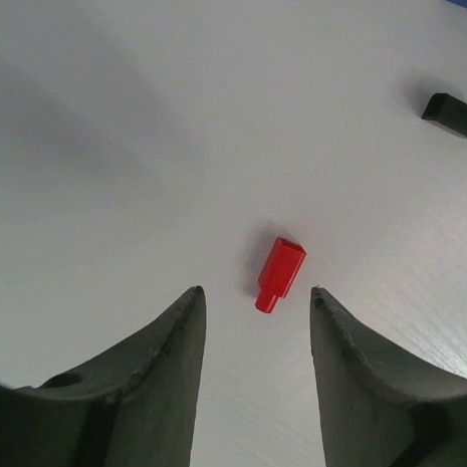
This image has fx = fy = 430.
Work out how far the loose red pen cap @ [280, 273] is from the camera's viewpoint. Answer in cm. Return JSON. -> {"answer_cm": 19.4}
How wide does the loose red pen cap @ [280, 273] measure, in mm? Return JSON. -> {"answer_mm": 15}
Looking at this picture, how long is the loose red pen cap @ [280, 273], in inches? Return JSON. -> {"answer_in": 1.4}
